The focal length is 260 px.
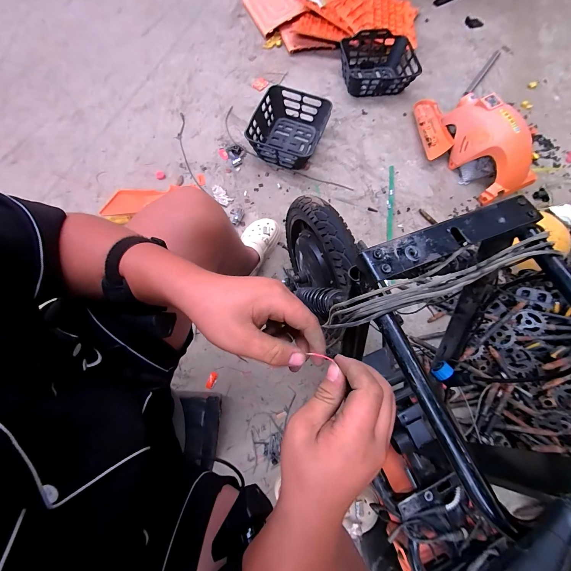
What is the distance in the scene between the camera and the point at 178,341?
1.481 feet

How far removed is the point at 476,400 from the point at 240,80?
1664mm

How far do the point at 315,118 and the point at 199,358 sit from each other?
1.109 m

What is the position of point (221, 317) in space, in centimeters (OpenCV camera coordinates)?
(-5.5, 2.7, 22.4)

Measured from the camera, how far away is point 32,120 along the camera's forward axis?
110.1 centimetres

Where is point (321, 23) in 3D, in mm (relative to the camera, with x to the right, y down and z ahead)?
(190, -1394, 1384)

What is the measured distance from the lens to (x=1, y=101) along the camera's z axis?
43.69 inches

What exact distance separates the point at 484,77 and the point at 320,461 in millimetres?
2034

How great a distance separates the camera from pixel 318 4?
139.7cm

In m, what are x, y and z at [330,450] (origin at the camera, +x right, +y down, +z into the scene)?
(0.033, 0.119, 0.188)

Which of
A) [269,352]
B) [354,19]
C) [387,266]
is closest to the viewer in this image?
[269,352]

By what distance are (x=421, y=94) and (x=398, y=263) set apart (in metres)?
1.520

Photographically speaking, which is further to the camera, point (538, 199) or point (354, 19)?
point (354, 19)

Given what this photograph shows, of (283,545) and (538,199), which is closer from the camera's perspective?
(283,545)

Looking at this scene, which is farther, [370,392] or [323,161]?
[323,161]

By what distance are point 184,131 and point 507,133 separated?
1.277 metres

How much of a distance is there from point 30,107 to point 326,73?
1.346 meters

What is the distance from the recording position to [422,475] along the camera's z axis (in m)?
0.514

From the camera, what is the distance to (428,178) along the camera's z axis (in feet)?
3.736

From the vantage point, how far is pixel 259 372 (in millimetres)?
828

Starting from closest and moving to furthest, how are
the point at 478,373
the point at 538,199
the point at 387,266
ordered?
the point at 387,266, the point at 478,373, the point at 538,199

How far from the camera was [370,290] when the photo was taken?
25.5 centimetres

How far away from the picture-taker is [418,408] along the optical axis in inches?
19.84
